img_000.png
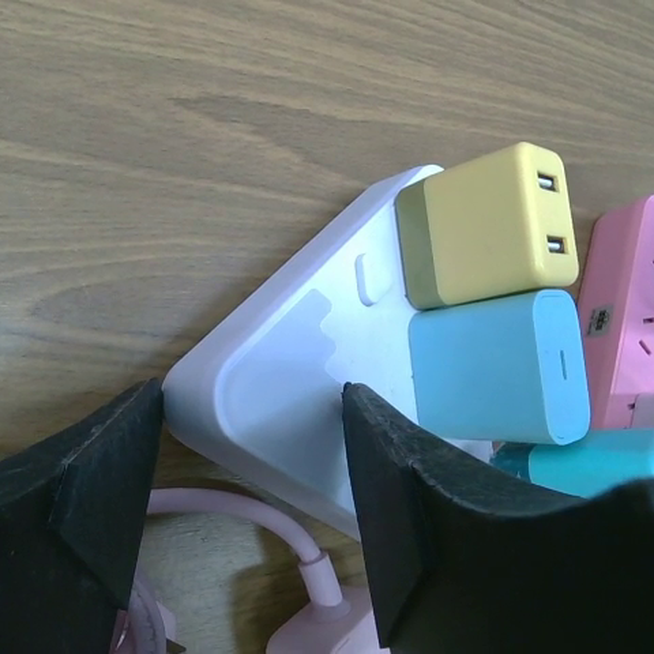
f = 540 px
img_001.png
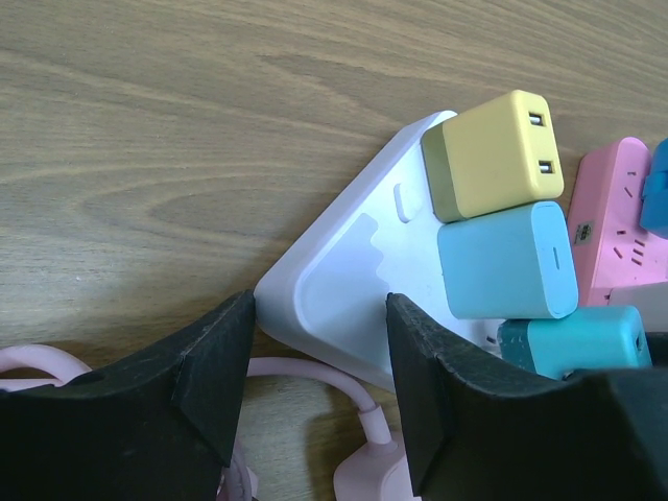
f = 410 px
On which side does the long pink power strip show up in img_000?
right
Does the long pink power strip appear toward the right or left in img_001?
right
